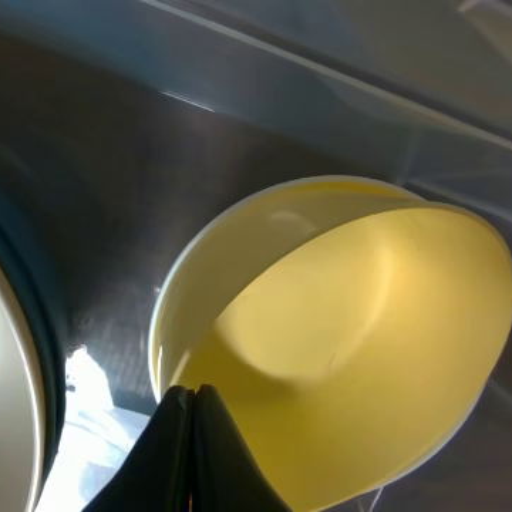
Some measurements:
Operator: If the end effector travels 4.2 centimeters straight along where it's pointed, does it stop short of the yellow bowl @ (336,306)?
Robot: yep
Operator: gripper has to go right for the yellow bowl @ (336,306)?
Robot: yep
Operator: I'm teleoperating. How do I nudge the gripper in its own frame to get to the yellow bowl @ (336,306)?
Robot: 5.7 centimeters to the right, 2.2 centimeters down, 8.3 centimeters forward
